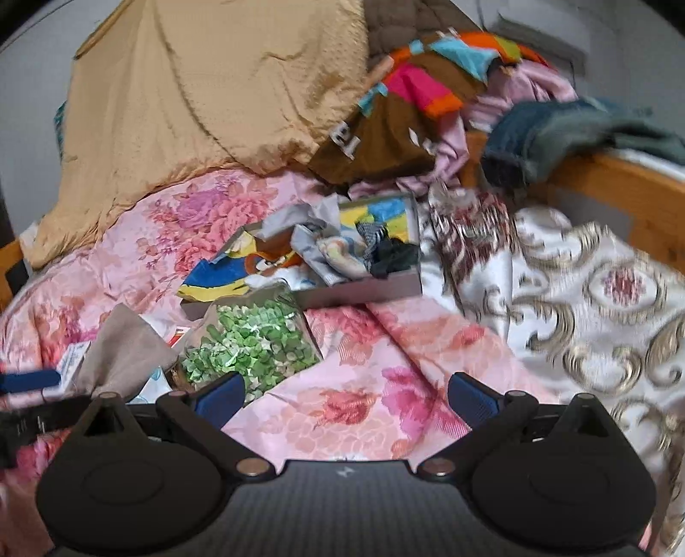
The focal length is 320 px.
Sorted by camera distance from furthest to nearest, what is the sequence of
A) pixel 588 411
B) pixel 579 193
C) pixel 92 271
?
pixel 92 271 → pixel 579 193 → pixel 588 411

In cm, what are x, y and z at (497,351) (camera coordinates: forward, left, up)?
(23.5, -12.2, -4.3)

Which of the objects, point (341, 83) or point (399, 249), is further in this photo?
point (341, 83)

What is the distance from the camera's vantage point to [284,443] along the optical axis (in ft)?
0.813

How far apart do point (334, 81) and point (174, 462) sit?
2.945 ft

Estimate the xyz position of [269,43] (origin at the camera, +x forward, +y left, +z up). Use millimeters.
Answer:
(828, 272, 892)

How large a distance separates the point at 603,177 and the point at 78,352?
73.2cm

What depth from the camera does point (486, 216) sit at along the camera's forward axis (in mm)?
364

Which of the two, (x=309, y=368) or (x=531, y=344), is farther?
(x=309, y=368)

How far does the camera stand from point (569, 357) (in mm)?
213

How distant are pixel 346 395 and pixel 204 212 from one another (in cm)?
62.2

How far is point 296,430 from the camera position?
0.259m

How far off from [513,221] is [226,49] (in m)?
1.102

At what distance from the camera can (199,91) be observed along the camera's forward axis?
0.793m

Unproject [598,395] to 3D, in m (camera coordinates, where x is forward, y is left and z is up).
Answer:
(0.186, -0.202, -0.078)

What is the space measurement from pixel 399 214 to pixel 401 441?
39.4 cm

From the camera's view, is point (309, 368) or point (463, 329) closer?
point (463, 329)

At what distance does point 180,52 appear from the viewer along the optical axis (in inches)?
29.46

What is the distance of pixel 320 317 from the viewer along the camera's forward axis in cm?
37.5

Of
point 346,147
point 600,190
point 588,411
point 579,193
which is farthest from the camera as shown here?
point 346,147

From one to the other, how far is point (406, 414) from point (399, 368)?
0.053m

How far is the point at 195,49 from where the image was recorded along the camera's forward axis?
0.764m

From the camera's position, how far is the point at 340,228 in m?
0.393
